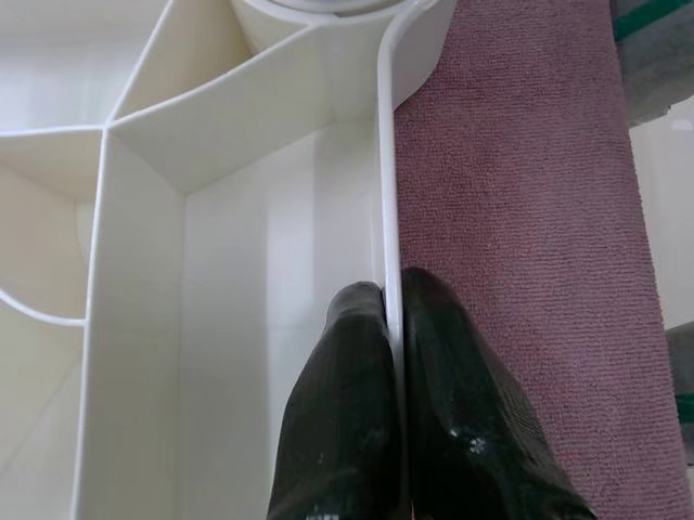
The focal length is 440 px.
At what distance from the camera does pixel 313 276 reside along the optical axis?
14.1 cm

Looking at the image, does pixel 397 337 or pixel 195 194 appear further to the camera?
pixel 195 194

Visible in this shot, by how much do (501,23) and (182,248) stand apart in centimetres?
13.7

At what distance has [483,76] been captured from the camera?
0.150m

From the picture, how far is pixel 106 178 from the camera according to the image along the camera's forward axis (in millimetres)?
123

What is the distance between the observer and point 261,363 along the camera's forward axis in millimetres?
140

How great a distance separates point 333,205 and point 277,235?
0.070ft

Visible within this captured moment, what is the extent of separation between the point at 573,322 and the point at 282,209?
9.8 cm

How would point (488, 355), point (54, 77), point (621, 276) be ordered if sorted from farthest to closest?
point (54, 77) > point (621, 276) > point (488, 355)

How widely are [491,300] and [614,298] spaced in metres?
0.036

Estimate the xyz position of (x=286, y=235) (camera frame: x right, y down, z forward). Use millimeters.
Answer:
(-21, -8, 147)

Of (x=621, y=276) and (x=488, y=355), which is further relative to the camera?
(x=621, y=276)

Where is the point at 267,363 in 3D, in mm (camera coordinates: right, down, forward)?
(-26, 33, 140)

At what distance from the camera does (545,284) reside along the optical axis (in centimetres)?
13.4

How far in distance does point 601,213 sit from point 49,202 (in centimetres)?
19.5

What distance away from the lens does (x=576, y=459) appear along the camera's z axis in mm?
124

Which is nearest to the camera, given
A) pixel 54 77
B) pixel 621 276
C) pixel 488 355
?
pixel 488 355

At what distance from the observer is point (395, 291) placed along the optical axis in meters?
0.077

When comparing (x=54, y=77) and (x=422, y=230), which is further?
(x=54, y=77)

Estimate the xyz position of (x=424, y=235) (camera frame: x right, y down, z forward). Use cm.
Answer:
(2.4, -0.8, 14.3)

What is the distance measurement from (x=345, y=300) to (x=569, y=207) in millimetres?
94

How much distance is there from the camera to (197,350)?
0.478 feet

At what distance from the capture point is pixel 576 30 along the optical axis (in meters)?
0.153
